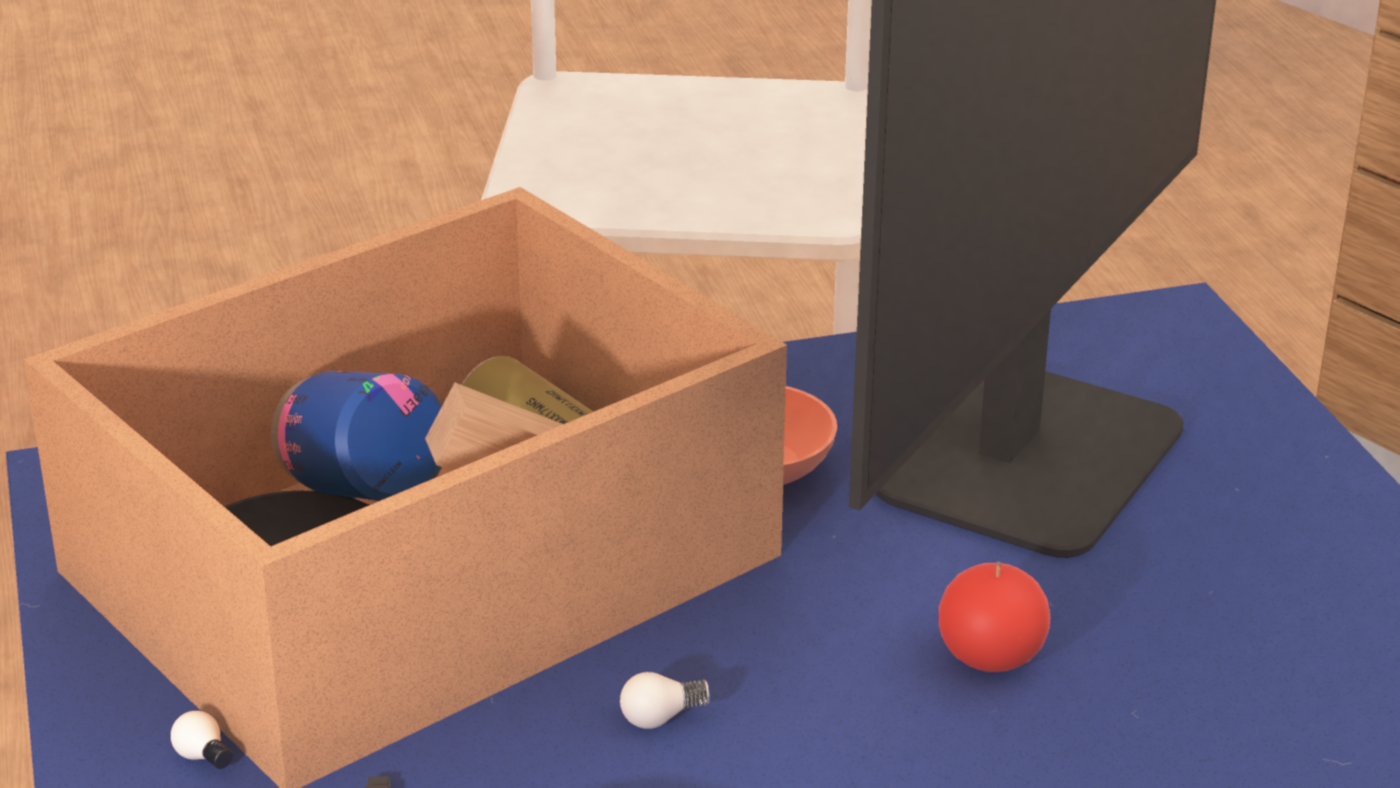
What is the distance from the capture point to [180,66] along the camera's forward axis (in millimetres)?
4135

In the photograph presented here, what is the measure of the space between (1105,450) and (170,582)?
695mm

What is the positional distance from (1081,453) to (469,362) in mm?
461

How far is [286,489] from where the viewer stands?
1.77m

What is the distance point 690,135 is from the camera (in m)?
2.85

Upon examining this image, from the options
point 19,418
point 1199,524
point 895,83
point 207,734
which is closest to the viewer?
point 895,83

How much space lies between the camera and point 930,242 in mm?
1512

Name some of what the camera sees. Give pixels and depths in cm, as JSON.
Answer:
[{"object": "monitor", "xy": [997, 239], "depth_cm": 161.5}]

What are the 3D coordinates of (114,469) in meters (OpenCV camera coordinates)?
(-0.368, 0.047, 1.539)

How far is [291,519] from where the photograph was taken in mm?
1704

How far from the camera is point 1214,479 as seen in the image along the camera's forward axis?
179.7 cm

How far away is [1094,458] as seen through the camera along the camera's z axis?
5.911 ft

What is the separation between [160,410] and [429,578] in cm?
28.8

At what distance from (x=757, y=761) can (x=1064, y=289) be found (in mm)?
451

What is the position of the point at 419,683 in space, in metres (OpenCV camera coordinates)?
(-0.175, 0.181, 1.529)

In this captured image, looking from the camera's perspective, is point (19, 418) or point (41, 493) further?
point (19, 418)

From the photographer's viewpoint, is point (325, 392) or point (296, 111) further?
point (296, 111)

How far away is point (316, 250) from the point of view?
3.58m
